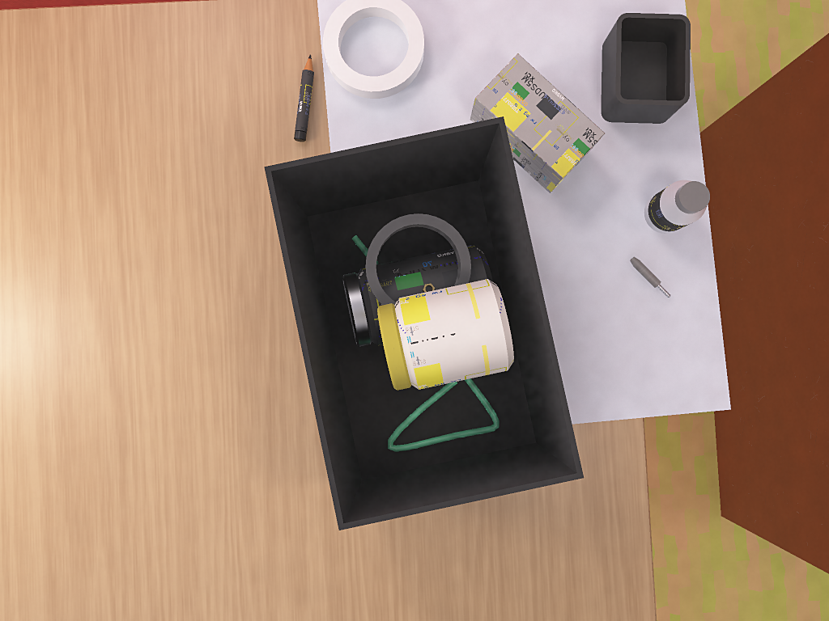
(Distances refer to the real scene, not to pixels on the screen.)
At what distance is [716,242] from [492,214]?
0.880 meters

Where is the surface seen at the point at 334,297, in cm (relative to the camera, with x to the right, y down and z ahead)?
(-8.6, -1.4, 86.2)

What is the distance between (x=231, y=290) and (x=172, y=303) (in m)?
0.066

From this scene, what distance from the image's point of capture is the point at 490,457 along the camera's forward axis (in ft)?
2.689

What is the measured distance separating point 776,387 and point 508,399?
671 millimetres

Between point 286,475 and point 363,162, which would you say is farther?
point 286,475

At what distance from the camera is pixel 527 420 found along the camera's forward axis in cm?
85.5

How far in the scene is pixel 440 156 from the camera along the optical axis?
2.370 feet

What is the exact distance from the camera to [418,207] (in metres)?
0.867

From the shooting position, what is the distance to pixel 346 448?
0.772 meters

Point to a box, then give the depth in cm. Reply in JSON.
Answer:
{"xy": [537, 122], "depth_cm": 79.9}

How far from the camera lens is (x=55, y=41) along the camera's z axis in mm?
881

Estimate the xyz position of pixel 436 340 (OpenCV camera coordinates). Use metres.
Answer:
(0.018, 0.024, 0.638)

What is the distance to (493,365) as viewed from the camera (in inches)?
25.73

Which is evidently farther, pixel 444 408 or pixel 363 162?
pixel 444 408

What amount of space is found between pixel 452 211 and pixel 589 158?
0.162 metres

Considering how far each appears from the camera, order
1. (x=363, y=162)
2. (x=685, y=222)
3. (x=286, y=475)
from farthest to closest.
(x=286, y=475) > (x=685, y=222) > (x=363, y=162)

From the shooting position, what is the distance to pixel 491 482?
0.677 meters
